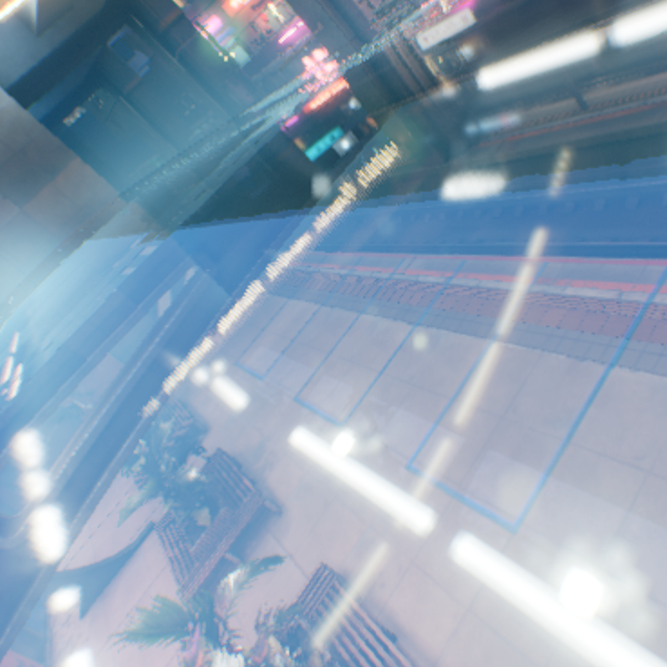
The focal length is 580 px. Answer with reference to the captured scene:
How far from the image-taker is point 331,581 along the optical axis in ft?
34.5

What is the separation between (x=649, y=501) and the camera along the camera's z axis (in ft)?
25.9

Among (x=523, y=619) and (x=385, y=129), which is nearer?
(x=523, y=619)

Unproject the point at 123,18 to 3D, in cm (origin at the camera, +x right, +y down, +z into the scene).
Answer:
(-1031, -1569, 2813)

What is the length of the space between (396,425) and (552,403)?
3.82 metres

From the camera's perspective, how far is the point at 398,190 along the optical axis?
81.6 feet

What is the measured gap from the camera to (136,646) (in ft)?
48.6

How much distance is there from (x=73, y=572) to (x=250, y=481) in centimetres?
654

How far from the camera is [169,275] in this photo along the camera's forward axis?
3.47 metres

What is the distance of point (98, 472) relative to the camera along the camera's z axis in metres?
3.51

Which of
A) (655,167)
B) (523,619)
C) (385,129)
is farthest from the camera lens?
(385,129)

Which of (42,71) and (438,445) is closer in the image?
(438,445)

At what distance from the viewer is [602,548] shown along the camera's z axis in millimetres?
7995

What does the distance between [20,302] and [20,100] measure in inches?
637

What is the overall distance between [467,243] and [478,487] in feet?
33.8

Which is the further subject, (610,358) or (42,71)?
(42,71)

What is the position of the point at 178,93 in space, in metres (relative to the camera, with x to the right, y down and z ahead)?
(-12.49, -19.71, 46.40)

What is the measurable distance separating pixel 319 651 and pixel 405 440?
4720 millimetres

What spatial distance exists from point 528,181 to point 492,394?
369 inches

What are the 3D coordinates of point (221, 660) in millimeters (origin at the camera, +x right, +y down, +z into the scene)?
(-1413, 4223, 8207)

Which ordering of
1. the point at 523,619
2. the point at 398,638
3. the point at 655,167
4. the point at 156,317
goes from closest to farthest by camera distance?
1. the point at 523,619
2. the point at 398,638
3. the point at 655,167
4. the point at 156,317

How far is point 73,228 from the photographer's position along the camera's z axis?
78.9 feet

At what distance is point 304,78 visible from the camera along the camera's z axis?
1048 cm
